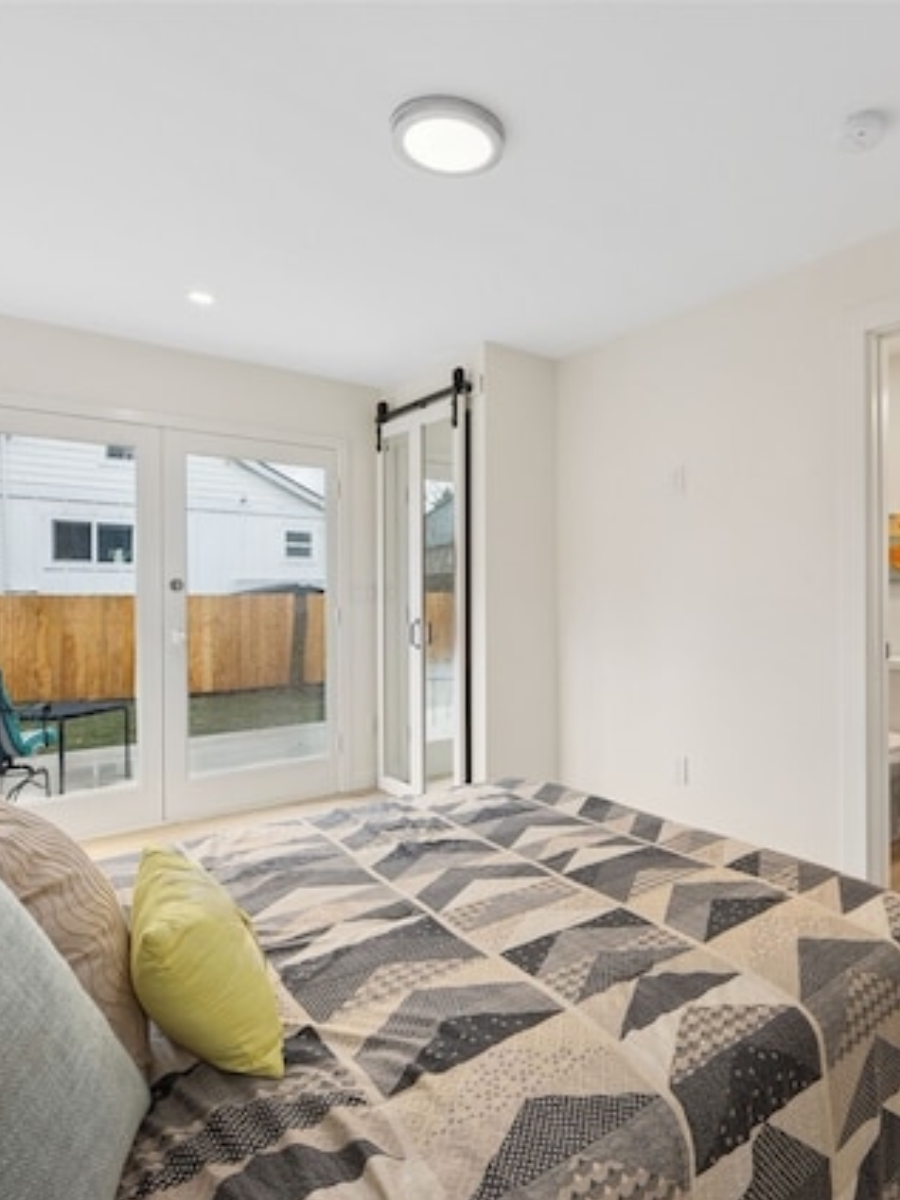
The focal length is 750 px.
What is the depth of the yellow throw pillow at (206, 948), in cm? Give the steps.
Edges: (148, 847), (258, 1077)
Physical size ≈ 35.7 cm
Size in pixels = √((258 - 148)² + (1077 - 847)²) = 255 px
Distance = focal length · physical size / size in pixels = 750 · 35.7 / 255 = 105.0 cm
